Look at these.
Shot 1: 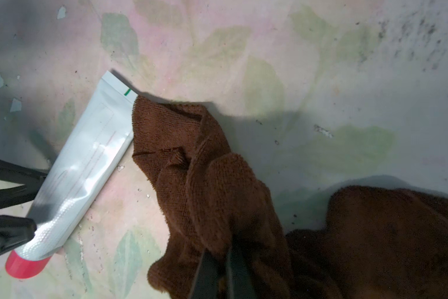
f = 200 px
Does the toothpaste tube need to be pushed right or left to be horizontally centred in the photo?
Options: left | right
right
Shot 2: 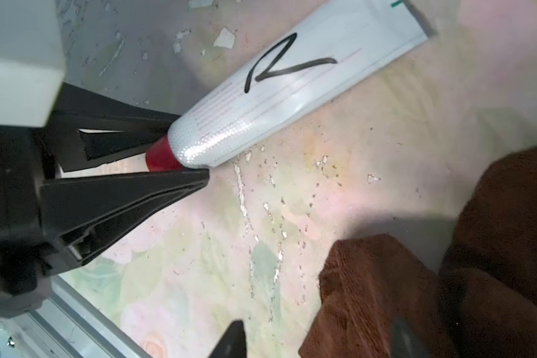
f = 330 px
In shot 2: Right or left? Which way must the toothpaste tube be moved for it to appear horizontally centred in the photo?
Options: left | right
left
